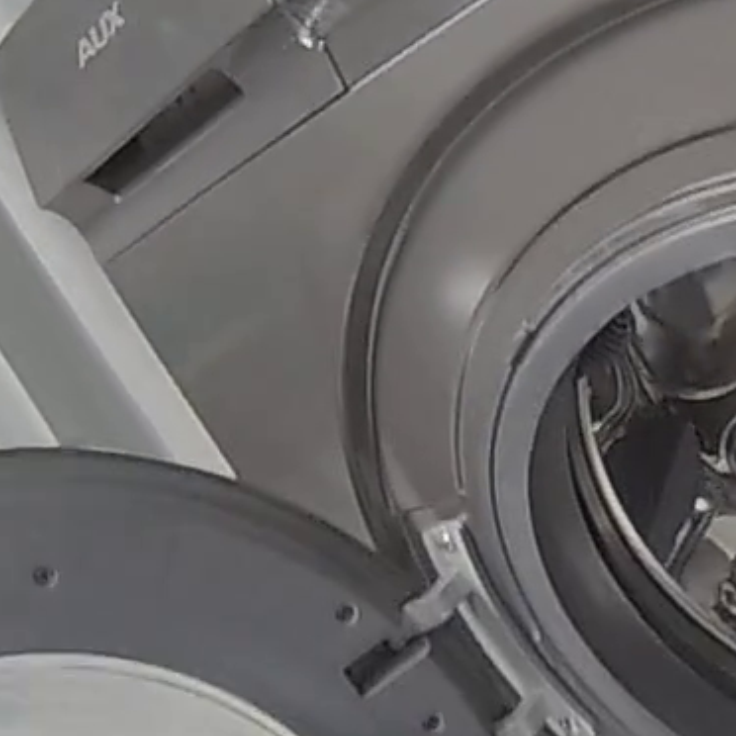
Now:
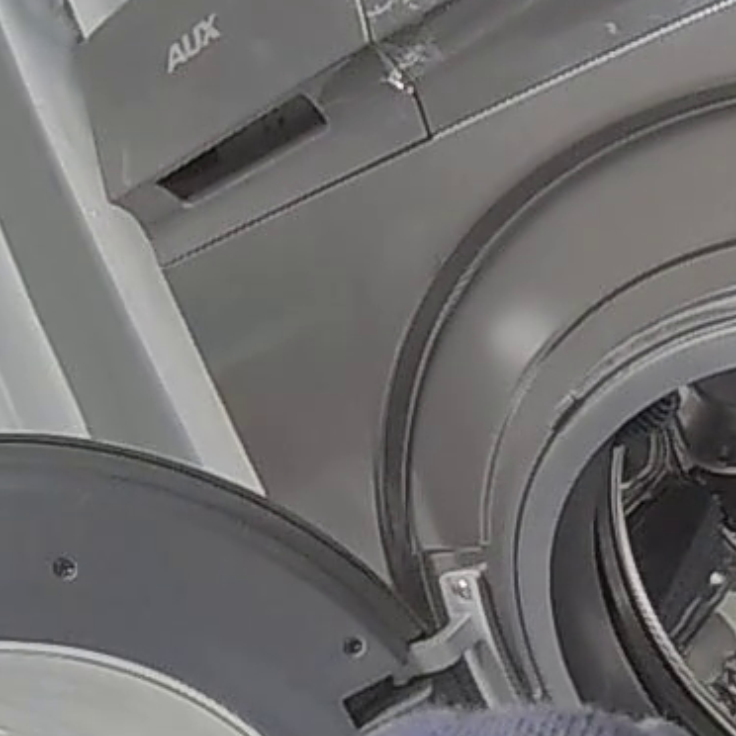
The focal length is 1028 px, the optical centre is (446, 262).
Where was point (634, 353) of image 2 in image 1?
[579, 276]
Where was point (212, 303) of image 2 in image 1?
[157, 294]
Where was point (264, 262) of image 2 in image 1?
[202, 243]
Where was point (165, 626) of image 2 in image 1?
[154, 621]
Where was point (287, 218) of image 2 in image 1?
[219, 195]
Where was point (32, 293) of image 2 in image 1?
out of view
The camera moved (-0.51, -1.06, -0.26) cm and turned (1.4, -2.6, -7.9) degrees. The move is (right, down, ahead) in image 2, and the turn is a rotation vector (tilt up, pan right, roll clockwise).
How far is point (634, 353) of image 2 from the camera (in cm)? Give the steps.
Same point in image 1: (579, 276)
Lens distortion: small
Without the rotation = (579, 276) rotated by (-1.4, 2.6, 7.9) degrees = (622, 323)
Shift in y = 323 − 353 = -30 px
Pixels from centre = 323 − 262 = 61 px
Depth = (focal length × move down − pixels from centre × move ahead) / shift = (1028 × (-1.06) − 61 × (-0.26)) / (-30) = (-1089.68 − (-15.86)) / (-30) = -1073.82 / (-30) = 35.8 cm
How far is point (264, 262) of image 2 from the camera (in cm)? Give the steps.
Same point in image 1: (202, 243)
Lens distortion: small
Without the rotation = (202, 243) rotated by (-1.4, 2.6, 7.9) degrees = (254, 238)
Shift in y = 238 − 262 = -24 px
Pixels from centre = 238 − 262 = -24 px
Depth = (focal length × move down − pixels from centre × move ahead) / shift = (1028 × (-1.06) − (-24) × (-0.26)) / (-24) = (-1089.68 − 6.24) / (-24) = -1095.92 / (-24) = 45.7 cm
